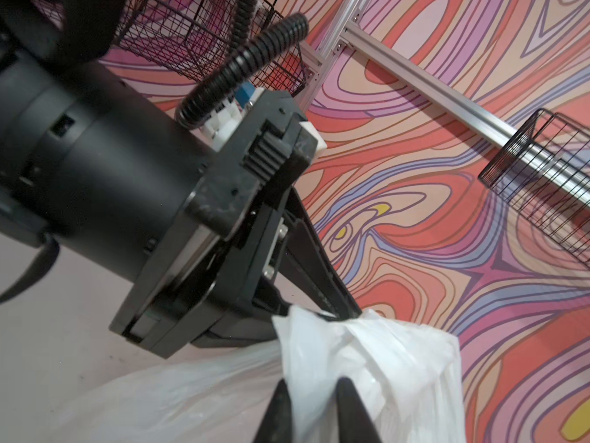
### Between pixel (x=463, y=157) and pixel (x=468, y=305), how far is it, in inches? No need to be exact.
About 10 inches apart.

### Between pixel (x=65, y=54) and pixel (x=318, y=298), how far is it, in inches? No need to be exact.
About 5 inches apart.

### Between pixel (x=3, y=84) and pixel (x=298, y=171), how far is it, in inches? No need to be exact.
About 3 inches apart.

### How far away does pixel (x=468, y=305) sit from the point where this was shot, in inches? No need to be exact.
Maybe 20 inches.

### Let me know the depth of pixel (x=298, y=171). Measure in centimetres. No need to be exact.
12 centimetres from the camera.

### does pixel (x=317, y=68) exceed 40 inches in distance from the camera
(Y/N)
N.

